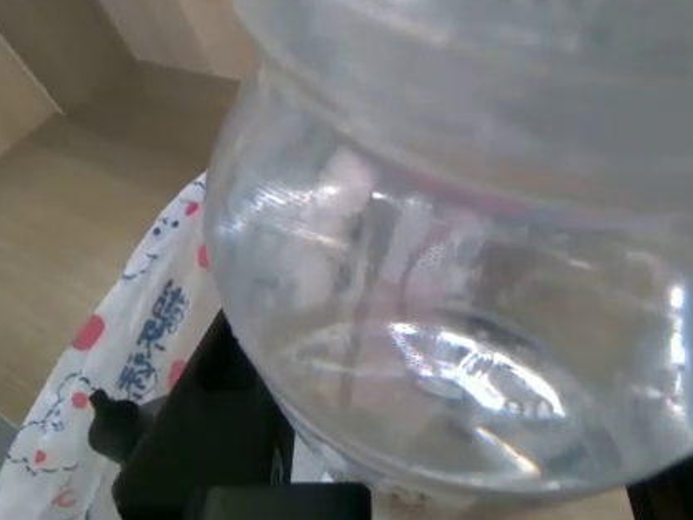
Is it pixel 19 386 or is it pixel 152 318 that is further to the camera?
pixel 19 386

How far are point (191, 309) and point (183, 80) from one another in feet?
1.583

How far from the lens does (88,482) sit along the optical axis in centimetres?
35.8

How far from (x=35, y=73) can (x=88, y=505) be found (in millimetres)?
606

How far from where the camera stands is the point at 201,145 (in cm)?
70.0

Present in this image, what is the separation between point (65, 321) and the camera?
55.9 centimetres

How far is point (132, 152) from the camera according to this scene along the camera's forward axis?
0.725 m

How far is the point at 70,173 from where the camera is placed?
0.722 meters

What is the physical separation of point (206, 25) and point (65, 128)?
268 millimetres

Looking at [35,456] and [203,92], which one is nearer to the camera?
[35,456]

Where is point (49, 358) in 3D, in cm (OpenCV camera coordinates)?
(-27.8, 9.2, 53.3)

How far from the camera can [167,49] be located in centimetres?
77.8

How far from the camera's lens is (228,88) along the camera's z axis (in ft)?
2.518

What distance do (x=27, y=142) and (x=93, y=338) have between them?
21.30 inches

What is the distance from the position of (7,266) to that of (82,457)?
0.366m

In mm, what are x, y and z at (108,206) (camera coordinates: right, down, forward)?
(-279, -63, 664)

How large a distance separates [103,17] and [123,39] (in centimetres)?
4.0

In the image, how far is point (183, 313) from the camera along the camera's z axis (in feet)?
1.481

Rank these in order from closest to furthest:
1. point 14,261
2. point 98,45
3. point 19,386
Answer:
point 19,386, point 14,261, point 98,45

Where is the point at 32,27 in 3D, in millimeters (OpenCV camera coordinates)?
(-397, -297, 715)

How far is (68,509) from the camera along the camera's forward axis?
0.353 metres

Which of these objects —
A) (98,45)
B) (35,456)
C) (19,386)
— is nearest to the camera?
(35,456)

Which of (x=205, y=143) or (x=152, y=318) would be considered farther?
(x=205, y=143)
